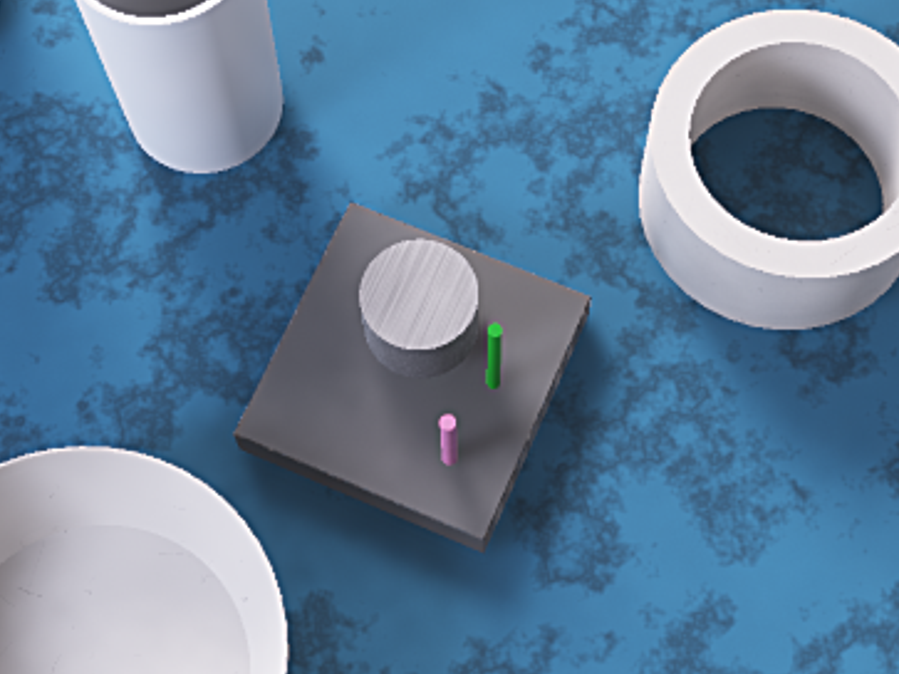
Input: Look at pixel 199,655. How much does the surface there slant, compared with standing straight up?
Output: 90°.
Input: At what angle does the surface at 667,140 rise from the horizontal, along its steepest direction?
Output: 0°.
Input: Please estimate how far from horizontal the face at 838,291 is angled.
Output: 90°.
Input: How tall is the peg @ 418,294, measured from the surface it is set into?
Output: 1.1 inches.
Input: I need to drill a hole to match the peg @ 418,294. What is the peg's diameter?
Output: 1.6 inches.
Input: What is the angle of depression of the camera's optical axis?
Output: 69°.
